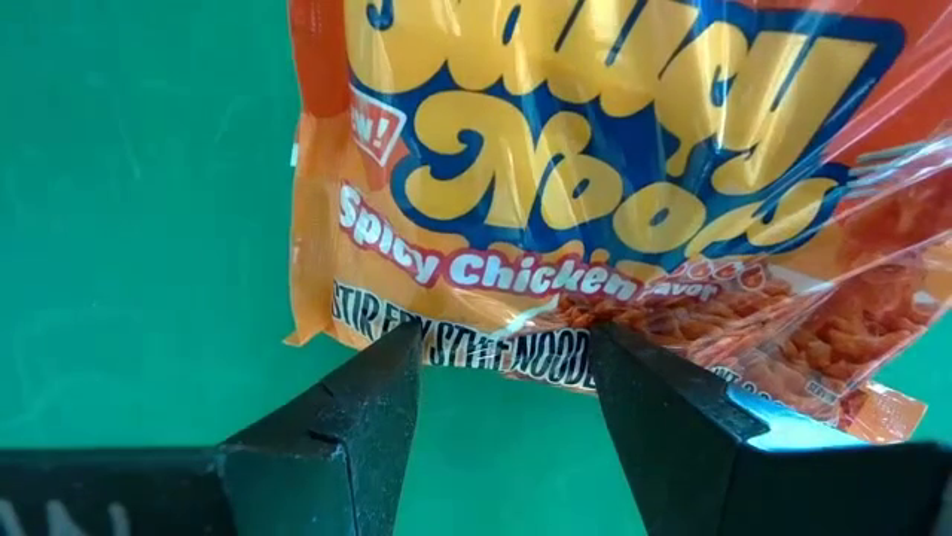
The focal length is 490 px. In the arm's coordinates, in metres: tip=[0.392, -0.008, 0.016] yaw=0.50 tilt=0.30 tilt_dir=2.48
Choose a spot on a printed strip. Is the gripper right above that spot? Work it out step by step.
Printed strip: pixel (497, 311)
Spot straight below the gripper: (518, 351)
Gap right in the image ≈ -0.004 m
Gap up in the image ≈ 0.011 m
Image right, in the arm's axes = (cos(yaw), sin(yaw)) = (cos(0.50), sin(0.50)) = (0.878, 0.479)
Image up, in the arm's axes = (-sin(yaw), cos(yaw)) = (-0.479, 0.878)
Move = gap right × image right + gap up × image up = -0.004 × (0.878, 0.479) + 0.011 × (-0.479, 0.878) = (-0.009, 0.008) m
New position = tip + move = (0.392, -0.008) + (-0.009, 0.008) = (0.383, 0.000) m
Distance to move = √((-0.009)² + 0.008²) = 0.012 m
Lined up (within 0.02 m)? 0.012 < 0.02, so yes
